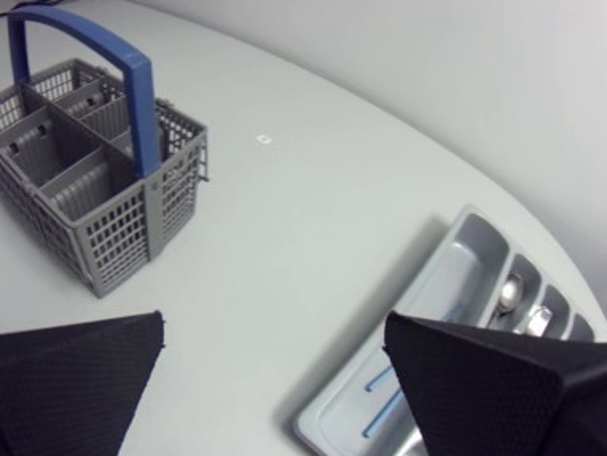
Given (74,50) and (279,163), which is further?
(74,50)

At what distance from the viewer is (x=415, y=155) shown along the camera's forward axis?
1.928 feet

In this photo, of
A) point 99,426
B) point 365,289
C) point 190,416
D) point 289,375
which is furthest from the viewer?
point 365,289

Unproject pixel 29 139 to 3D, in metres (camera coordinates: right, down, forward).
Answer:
(-0.271, -0.090, 0.278)

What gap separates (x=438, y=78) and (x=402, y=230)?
321 mm

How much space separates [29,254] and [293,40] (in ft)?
2.016

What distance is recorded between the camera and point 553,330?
0.387 metres

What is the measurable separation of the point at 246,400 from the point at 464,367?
255mm

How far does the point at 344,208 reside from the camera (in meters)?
0.457

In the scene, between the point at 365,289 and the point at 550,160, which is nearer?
the point at 365,289

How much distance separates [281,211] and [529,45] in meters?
0.498

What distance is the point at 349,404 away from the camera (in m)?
0.298

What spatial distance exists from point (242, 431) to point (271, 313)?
11.6 centimetres

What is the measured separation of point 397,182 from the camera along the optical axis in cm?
52.4

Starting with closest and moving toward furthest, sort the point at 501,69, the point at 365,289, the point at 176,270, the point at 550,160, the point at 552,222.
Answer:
1. the point at 176,270
2. the point at 365,289
3. the point at 501,69
4. the point at 550,160
5. the point at 552,222

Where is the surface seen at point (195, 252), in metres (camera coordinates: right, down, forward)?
(-0.109, 0.025, 0.355)

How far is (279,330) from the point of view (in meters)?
0.329

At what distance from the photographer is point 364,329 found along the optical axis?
0.354m

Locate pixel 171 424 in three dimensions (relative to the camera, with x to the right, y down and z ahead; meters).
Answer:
(-0.104, 0.159, 0.246)

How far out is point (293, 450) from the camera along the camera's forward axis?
0.261 meters

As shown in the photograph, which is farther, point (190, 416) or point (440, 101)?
point (440, 101)

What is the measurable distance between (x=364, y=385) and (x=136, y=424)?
20.5cm

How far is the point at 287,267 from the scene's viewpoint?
0.377 meters
